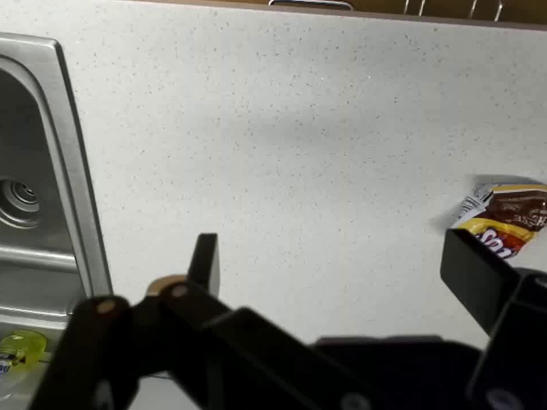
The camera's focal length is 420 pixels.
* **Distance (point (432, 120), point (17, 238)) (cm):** 72.2
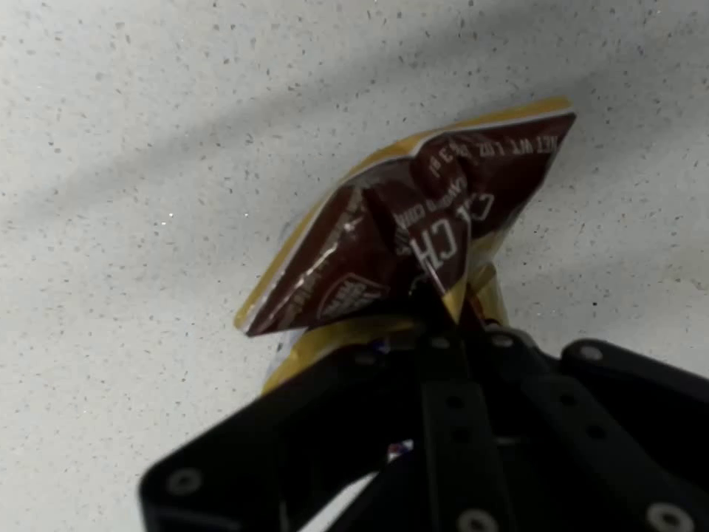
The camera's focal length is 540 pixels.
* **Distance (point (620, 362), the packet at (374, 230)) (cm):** 6.3
